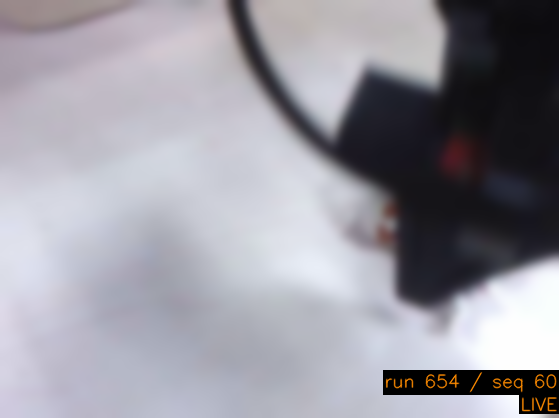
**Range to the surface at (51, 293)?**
8.5 inches

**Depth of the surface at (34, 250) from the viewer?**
8.9 inches

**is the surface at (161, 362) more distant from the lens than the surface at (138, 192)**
No

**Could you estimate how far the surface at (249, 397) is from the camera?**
7.6 inches

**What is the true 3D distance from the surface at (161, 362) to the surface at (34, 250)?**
2.3 inches

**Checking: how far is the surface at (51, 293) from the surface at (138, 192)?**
1.8 inches

